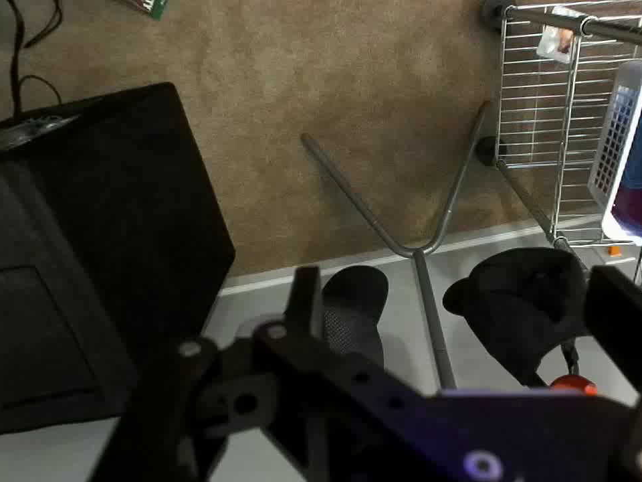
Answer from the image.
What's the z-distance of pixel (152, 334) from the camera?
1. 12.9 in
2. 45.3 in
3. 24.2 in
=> 2. 45.3 in
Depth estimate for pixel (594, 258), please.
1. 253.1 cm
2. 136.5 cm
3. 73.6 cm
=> 2. 136.5 cm
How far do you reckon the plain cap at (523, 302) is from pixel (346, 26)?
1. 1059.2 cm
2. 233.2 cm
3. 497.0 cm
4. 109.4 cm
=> 4. 109.4 cm
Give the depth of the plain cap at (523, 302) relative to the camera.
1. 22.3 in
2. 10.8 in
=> 1. 22.3 in
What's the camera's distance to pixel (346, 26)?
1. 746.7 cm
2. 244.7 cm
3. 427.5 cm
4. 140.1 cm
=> 4. 140.1 cm
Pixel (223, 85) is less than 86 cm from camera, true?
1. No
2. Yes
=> 1. No
